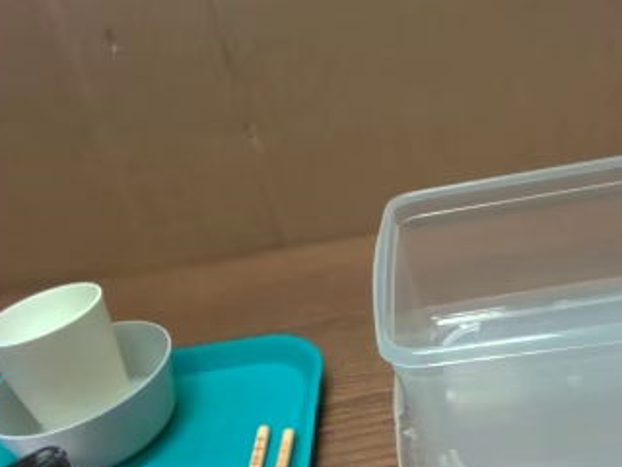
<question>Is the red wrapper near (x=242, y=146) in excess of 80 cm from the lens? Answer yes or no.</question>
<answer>I can't answer that: there isn't a red wrapper in the photo.</answer>
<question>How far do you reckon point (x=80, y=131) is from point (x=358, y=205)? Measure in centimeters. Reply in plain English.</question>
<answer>Measured in 3D, the distance from point (x=80, y=131) to point (x=358, y=205) is 28.2 cm.</answer>
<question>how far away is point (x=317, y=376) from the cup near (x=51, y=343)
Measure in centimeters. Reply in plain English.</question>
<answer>The 3D distance between the cup near (x=51, y=343) and point (x=317, y=376) comes to 16.2 cm.</answer>
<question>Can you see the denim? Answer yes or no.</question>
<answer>No.</answer>
